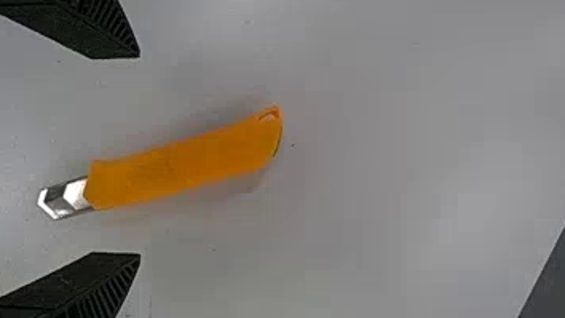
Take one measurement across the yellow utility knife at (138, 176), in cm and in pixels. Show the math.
Actual size ≈ 14.8 cm
Opposite edges: (41, 206), (281, 133)
Size in pixels = sqrt((281 - 41)^2 + (206 - 133)^2) = 251 px
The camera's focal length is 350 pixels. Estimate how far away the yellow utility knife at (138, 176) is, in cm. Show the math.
Depth = focal length * actual size / size in pixels = 350 * 14.8 / 251 = 20.6 cm
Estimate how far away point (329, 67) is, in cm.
26.9
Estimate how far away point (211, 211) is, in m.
0.227
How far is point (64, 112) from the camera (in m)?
0.214
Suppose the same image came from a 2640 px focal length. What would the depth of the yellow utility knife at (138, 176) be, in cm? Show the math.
Depth = focal length * actual size / size in pixels = 2640 * 14.8 / 251 = 155.7 cm
